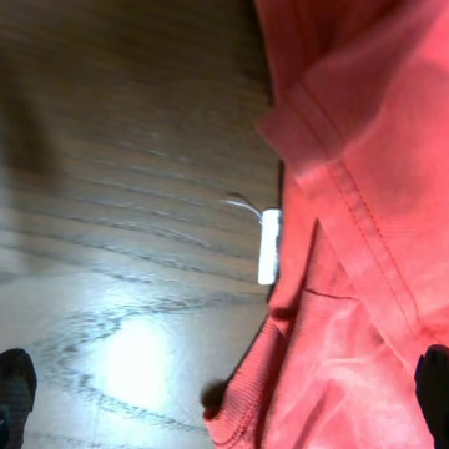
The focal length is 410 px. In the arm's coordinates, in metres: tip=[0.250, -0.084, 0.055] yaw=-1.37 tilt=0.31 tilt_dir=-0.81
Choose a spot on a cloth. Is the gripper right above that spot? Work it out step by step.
Cloth: pixel (440, 126)
Where the gripper would land: (178, 263)
Offset right in the picture ≈ 0.093 m
Offset up in the picture ≈ 0.052 m
Picture right, in the arm's axes = (cos(yaw), sin(yaw)) = (cos(-1.37), sin(-1.37)) = (0.199, -0.980)
Picture up, in the arm's axes = (-sin(yaw), cos(yaw)) = (0.980, 0.199)
Move = offset right × picture right + offset up × picture up = 0.093 × (0.199, -0.980) + 0.052 × (0.980, 0.199) = (0.069, -0.081) m
New position = tip + move = (0.250, -0.084) + (0.069, -0.081) = (0.319, -0.165) m
Distance to move = √(0.069² + (-0.081)²) = 0.106 m
Lined up (within 0.02 m)? 0.106 ≥ 0.02, so no
